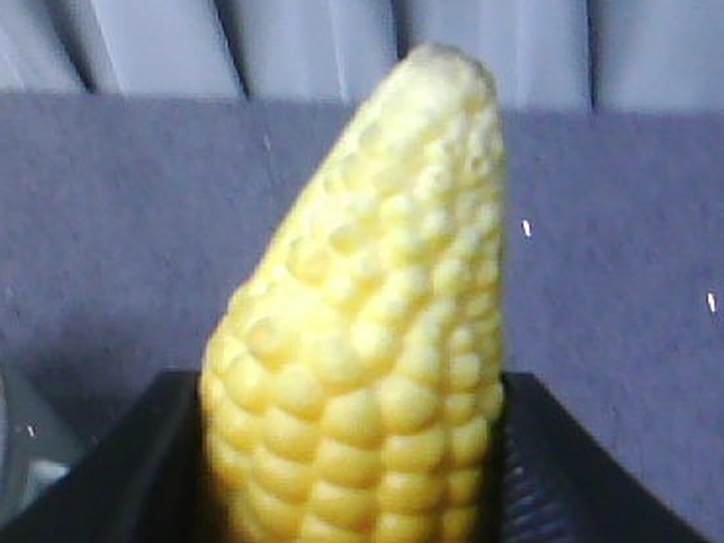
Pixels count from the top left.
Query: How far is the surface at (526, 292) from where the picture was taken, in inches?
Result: 22.8
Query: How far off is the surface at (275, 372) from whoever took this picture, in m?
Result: 0.104
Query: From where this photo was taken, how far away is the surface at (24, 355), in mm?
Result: 598
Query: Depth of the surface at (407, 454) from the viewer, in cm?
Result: 10.3
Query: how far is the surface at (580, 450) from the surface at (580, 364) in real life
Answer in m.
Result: 0.455
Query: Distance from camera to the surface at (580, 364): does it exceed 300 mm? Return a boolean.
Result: true
